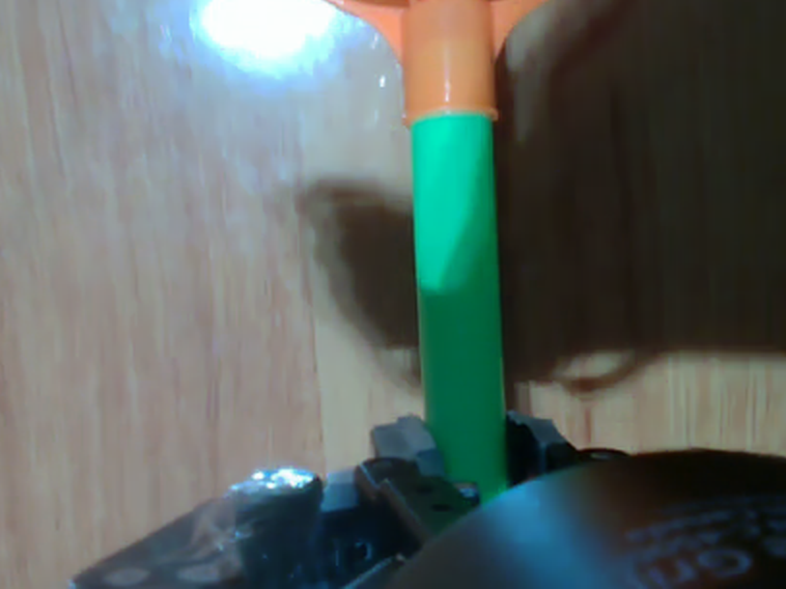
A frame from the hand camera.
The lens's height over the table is 24.4 cm.
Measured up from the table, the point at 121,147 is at 0.0 cm.
